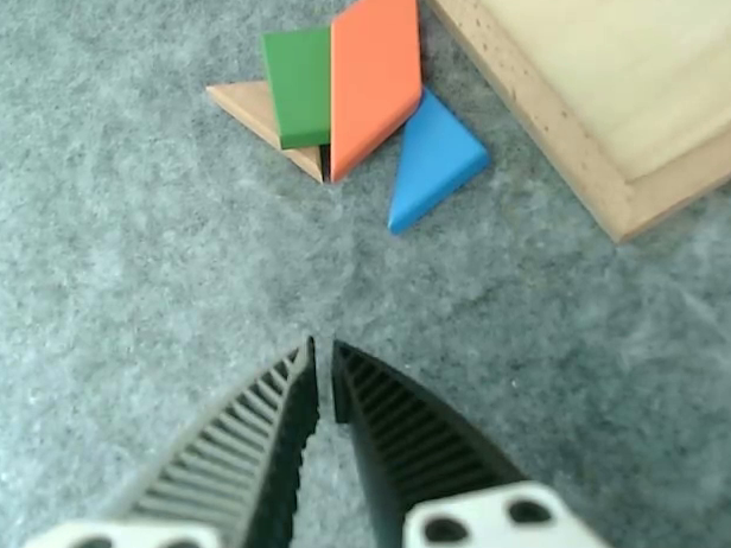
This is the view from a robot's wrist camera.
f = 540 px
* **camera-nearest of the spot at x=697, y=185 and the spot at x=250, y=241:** the spot at x=697, y=185
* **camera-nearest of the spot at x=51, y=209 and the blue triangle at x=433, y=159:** the blue triangle at x=433, y=159
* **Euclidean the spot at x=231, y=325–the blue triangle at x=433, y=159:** 7 centimeters
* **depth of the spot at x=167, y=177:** 16 centimeters
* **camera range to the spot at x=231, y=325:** 15 centimeters
